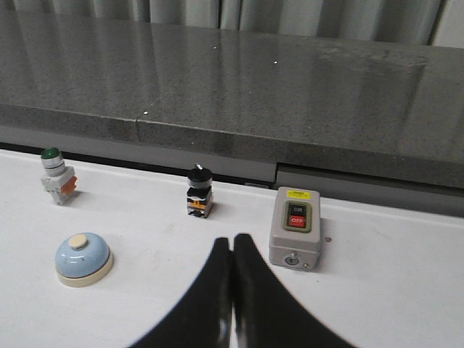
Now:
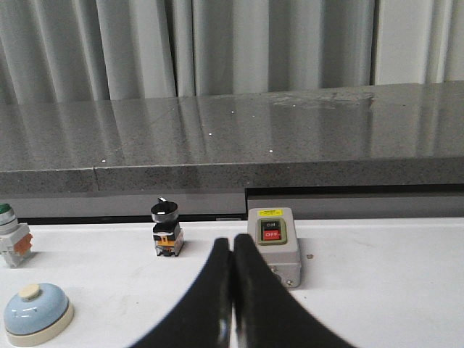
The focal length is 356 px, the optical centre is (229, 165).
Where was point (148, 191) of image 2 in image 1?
[185, 149]
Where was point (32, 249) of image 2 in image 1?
[76, 189]
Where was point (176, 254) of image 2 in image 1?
[205, 216]
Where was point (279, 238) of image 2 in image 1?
[303, 225]
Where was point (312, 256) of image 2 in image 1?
[330, 239]
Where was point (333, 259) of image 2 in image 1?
[350, 247]
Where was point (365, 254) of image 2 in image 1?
[381, 246]
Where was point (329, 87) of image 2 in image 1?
[383, 40]
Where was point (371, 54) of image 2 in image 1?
[437, 9]
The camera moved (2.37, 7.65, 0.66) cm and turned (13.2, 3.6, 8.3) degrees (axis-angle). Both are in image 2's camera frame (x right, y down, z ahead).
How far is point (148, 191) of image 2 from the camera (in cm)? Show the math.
Match in image 1: (185, 149)
Lens distortion: small
With the camera's turn undone = (185, 149) rotated by (-13.2, -3.6, -8.3) degrees = (165, 240)
Disparity in y = 240 - 191 = 49 px
Pixels from centre = 240 - 165 = 75 px
Depth = (focal length * move down - pixels from centre * move ahead) / disparity = (356 * 7.65 - 75 * 0.66) / 49 = (2723.4 - 49.5) / 49 = 2673.9 / 49 = 54.6 cm
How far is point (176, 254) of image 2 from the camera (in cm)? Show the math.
Match in image 1: (205, 216)
Lens distortion: small
With the camera's turn undone = (205, 216) rotated by (-13.2, -3.6, -8.3) degrees = (195, 309)
Disparity in y = 309 - 254 = 55 px
Pixels from centre = 309 - 165 = 144 px
Depth = (focal length * move down - pixels from centre * move ahead) / disparity = (356 * 7.65 - 144 * 0.66) / 55 = (2723.4 - 95.04) / 55 = 2628.36 / 55 = 47.8 cm
